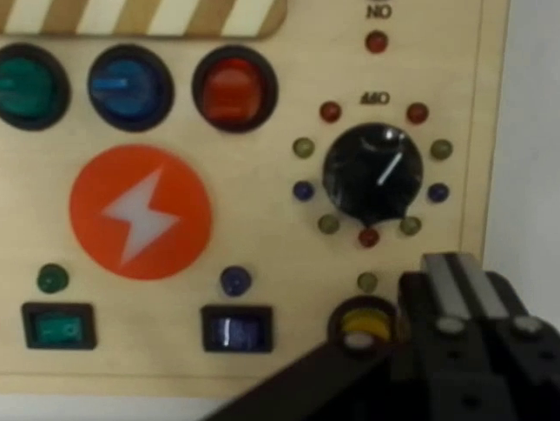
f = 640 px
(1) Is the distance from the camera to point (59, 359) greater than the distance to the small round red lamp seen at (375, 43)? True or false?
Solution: True
